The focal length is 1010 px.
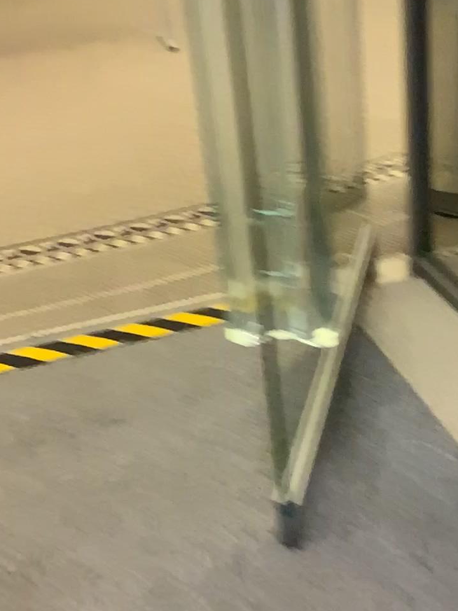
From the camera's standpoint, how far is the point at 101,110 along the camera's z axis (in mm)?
4750

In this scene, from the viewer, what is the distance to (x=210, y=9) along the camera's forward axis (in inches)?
64.2

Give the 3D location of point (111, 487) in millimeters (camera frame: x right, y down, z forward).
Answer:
(-250, 387, 2194)

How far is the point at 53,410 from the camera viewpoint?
2.49 m

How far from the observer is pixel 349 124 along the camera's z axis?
3099 millimetres

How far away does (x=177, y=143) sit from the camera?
4.19m

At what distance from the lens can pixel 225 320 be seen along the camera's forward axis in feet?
9.11

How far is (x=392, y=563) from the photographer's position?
1873mm

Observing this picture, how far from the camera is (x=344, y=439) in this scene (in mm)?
2228

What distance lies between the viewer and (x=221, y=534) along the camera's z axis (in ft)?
6.59

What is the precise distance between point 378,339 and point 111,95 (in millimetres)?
2756

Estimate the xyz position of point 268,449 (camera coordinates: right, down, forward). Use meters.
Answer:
(0.09, 0.32, 2.24)

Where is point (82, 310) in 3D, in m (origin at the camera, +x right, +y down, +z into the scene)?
(-0.42, 0.01, 2.96)
